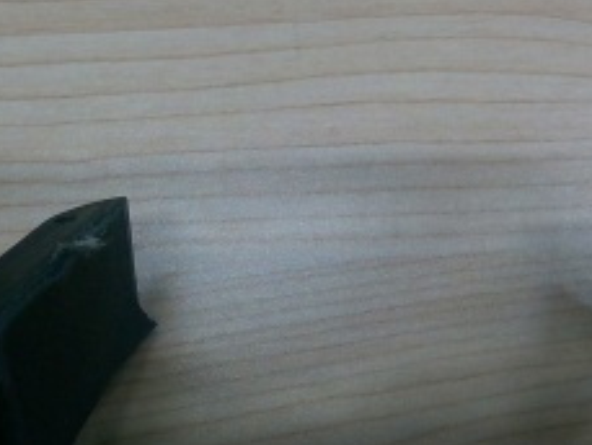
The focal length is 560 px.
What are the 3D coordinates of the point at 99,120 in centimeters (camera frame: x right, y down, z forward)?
(-4.2, -2.2, 12.3)

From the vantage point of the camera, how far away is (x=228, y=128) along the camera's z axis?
0.396 feet

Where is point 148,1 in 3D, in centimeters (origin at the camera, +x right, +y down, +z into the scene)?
(-3.6, -5.4, 13.7)

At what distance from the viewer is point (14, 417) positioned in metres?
0.07

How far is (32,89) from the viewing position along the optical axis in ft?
0.42

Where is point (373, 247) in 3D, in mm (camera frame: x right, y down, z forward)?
(15, 5, 108)

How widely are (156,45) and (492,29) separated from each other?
79 mm

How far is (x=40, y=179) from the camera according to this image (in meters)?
0.12

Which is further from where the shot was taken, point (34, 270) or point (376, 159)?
point (376, 159)

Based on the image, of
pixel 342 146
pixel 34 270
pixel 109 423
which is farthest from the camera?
pixel 342 146

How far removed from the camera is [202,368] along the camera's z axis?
10.0cm

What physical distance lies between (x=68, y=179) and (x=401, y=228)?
0.225 ft

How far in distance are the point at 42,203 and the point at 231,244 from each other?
40 millimetres

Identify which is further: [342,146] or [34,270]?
[342,146]

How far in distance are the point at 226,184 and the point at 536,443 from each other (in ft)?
0.24

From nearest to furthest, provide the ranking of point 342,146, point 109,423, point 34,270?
point 34,270 → point 109,423 → point 342,146

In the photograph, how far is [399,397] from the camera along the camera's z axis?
96 millimetres

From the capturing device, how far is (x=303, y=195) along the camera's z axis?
11.3cm

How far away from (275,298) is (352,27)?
6.8 centimetres

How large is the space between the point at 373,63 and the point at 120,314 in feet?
0.25

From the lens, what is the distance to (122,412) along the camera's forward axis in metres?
0.10

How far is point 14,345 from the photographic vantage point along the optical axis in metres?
0.06

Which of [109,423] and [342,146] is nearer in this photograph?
[109,423]
